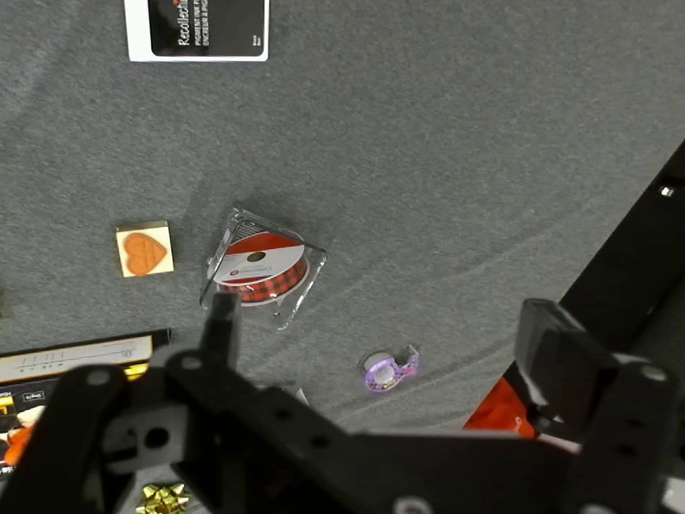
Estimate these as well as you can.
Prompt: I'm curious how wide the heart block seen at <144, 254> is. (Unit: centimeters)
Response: 5.2 centimeters

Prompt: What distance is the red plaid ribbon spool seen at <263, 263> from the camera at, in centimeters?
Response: 50.6 centimeters

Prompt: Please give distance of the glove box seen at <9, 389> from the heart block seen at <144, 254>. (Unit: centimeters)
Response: 19.8 centimeters

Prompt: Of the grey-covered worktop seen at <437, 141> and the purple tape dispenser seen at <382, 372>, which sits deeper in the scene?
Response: The purple tape dispenser

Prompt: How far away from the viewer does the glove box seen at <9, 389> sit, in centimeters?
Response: 53.9 centimeters

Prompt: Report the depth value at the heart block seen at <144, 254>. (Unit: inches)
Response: 20.9 inches

